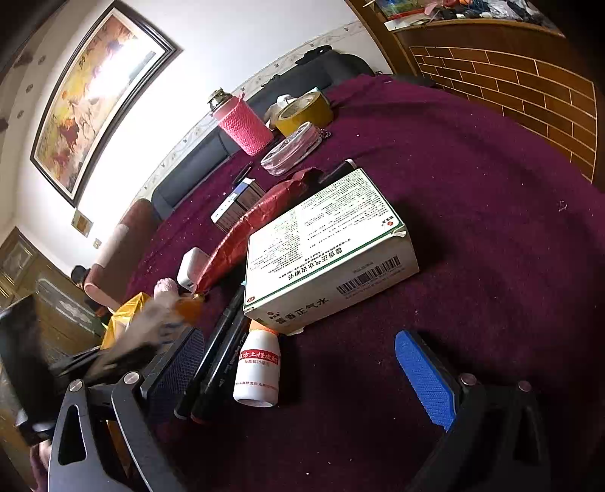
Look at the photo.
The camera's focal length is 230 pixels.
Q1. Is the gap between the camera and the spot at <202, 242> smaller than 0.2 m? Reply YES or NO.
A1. NO

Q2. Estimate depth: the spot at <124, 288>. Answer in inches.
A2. 49.0 in

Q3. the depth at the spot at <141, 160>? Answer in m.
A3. 1.474 m

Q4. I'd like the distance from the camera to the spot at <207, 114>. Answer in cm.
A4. 134.5 cm

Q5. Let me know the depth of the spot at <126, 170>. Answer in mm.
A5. 1492 mm

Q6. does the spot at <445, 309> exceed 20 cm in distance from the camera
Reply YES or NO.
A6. NO

